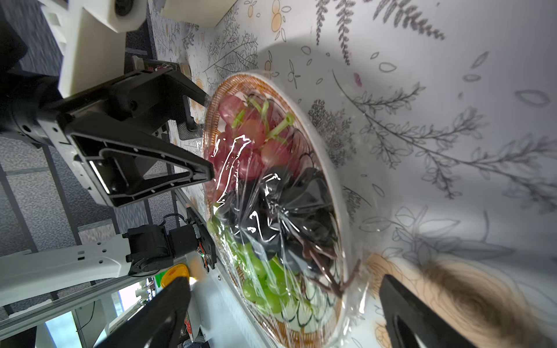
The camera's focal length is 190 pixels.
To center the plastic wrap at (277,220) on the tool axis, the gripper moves 0.3 centimeters left and 1.3 centimeters up.
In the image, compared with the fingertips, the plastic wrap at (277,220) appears higher.
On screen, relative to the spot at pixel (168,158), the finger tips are lower.
